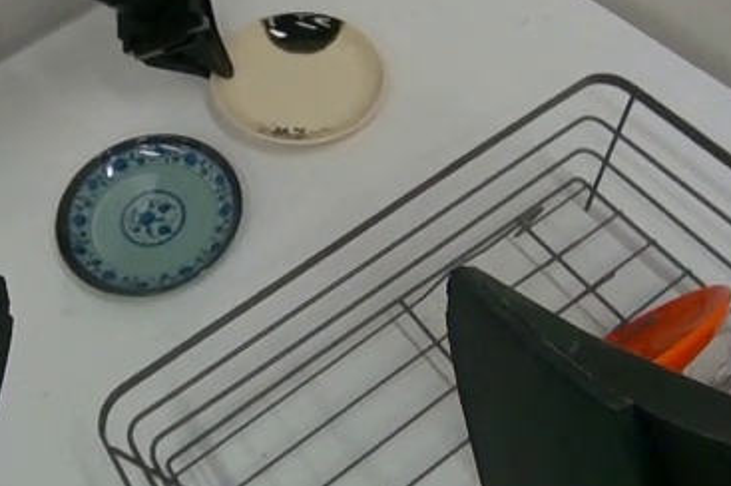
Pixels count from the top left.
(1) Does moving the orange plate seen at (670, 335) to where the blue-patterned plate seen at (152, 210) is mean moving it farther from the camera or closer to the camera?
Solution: farther
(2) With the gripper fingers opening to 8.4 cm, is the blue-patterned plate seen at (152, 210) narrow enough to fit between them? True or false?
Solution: false
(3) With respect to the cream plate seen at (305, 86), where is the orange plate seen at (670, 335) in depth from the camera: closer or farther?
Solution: closer
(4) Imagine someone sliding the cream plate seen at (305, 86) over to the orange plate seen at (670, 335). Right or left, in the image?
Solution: right
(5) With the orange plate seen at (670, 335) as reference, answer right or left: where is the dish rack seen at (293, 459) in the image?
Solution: left
